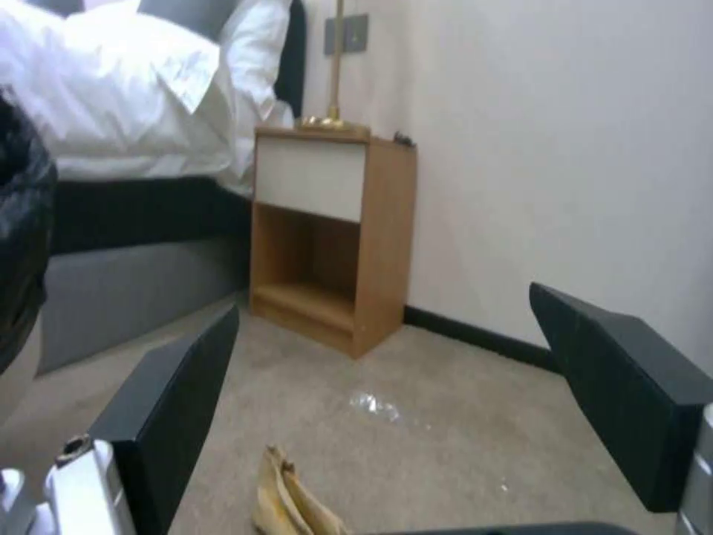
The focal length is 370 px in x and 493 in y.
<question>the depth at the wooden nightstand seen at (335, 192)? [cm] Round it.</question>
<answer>95</answer>
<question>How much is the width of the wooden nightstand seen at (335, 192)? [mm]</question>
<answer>499</answer>
